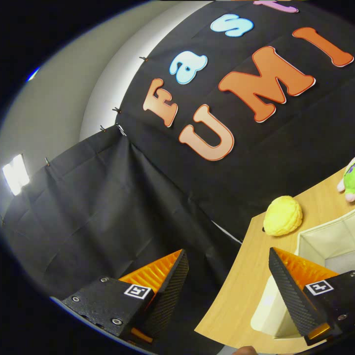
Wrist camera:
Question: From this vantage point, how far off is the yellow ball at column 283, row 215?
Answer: Around 449 millimeters.

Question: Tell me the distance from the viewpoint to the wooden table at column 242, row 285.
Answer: Its depth is about 417 millimeters.

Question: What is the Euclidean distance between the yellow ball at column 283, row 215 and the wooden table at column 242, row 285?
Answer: That's roughly 334 millimeters.

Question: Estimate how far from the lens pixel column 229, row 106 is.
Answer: Roughly 655 millimeters from the viewpoint.

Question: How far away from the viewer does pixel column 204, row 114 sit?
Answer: I'd estimate 752 millimeters.

